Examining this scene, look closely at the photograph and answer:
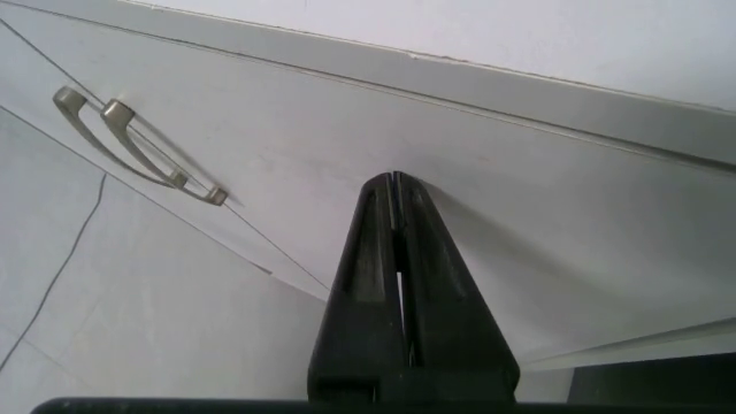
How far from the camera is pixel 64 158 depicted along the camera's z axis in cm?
130.4

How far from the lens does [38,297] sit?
1112 mm

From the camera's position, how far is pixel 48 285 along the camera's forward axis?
1118 mm

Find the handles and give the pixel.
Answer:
[119,117]

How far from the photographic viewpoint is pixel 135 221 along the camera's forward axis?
1.122 m

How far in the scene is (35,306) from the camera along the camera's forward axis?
3.630ft

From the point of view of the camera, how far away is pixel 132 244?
109.2 cm

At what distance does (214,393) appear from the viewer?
2.842 feet

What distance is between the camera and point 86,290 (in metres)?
1.075
